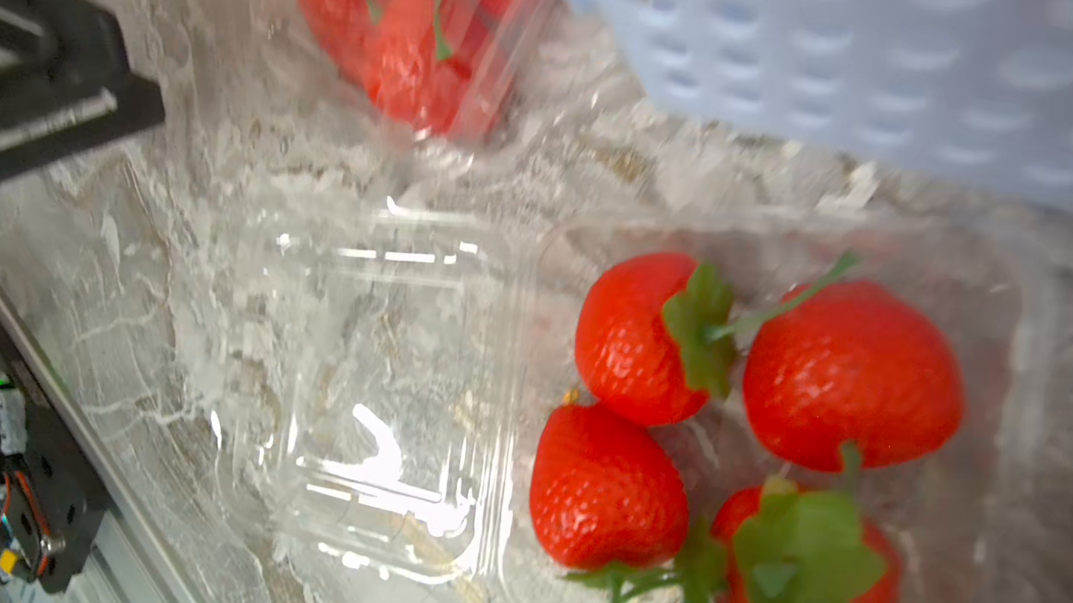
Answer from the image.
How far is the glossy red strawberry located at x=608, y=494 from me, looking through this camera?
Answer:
Roughly 12 centimeters from the viewpoint.
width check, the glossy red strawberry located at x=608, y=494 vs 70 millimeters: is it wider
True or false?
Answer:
false
